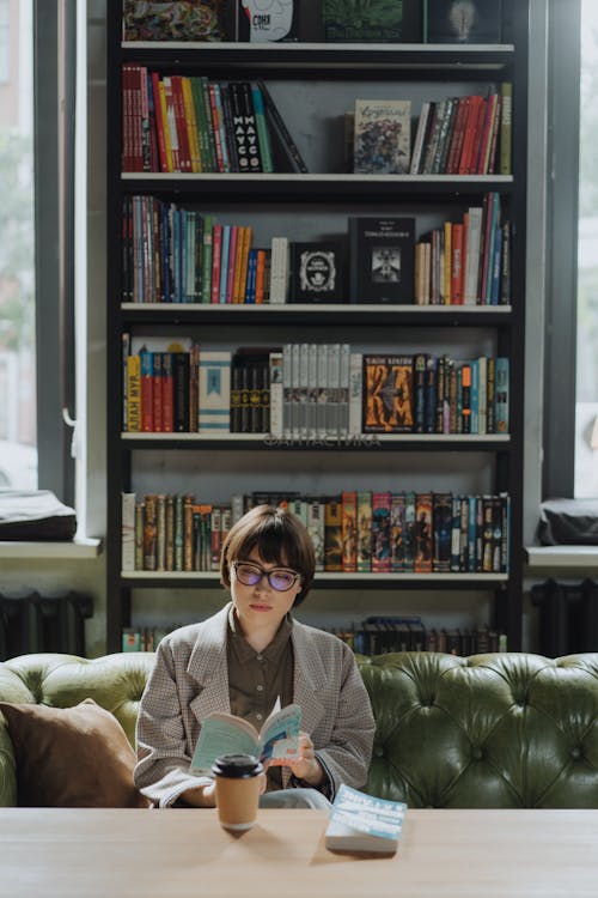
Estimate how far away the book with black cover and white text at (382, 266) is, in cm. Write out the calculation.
Opposite edges: (381, 217), (381, 304)
Real size ≈ 26.6 cm
Size in pixels = 304 - 217 = 87 px
Focal length ≈ 1010 px
Distance = focal length * real size / size in pixels = 1010 * 26.6 / 87 = 308.8 cm
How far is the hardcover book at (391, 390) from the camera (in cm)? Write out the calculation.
Opposite edges: (388, 355), (388, 434)
Real size ≈ 23.9 cm
Size in pixels = 434 - 355 = 79 px
Distance = focal length * real size / size in pixels = 1010 * 23.9 / 79 = 305.6 cm
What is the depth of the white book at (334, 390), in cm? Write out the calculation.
Opposite edges: (335, 344), (332, 436)
Real size ≈ 27.9 cm
Size in pixels = sqrt((335 - 332)^2 + (436 - 344)^2) = 92 px
Distance = focal length * real size / size in pixels = 1010 * 27.9 / 92 = 306.3 cm
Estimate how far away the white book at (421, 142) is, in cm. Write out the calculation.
Opposite edges: (427, 102), (414, 175)
Real size ≈ 22.2 cm
Size in pixels = sqrt((427 - 414)^2 + (175 - 102)^2) = 74 px
Distance = focal length * real size / size in pixels = 1010 * 22.2 / 74 = 303.0 cm
